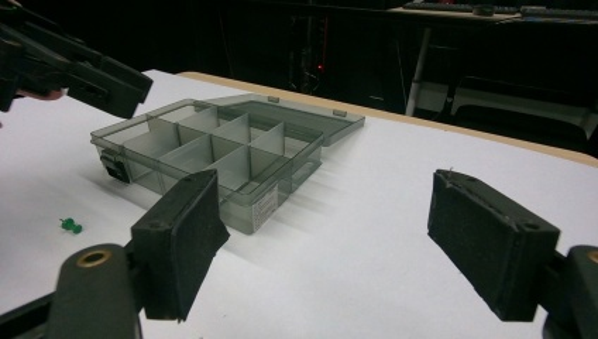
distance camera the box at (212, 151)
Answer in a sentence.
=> The box at (212, 151) lies at roughly 31.2 cm from the camera.
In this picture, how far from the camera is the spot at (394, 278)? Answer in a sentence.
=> The distance from the camera to the spot at (394, 278) is 21.1 cm.
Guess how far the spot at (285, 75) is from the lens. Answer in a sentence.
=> The spot at (285, 75) sits 180.2 cm from the camera.
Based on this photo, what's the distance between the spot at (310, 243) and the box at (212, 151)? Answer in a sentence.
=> The actual distance between the spot at (310, 243) and the box at (212, 151) is close to 14.4 cm.
